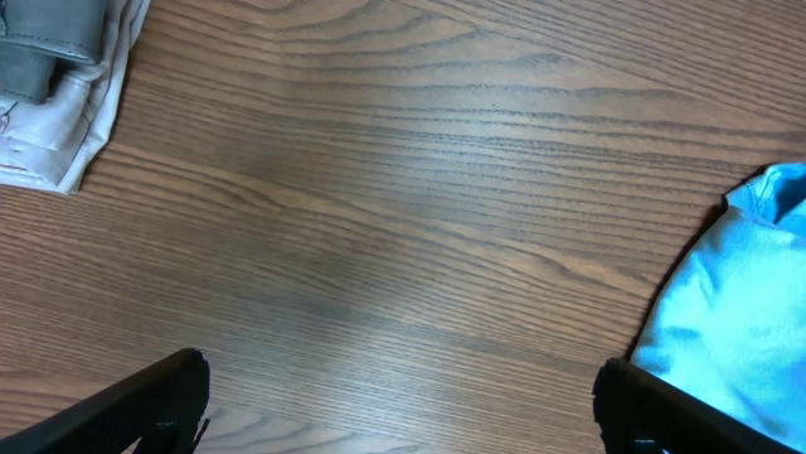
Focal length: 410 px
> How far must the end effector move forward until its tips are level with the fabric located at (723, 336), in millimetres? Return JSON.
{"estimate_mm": 150}
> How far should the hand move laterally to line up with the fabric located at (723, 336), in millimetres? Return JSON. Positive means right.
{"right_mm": 222}
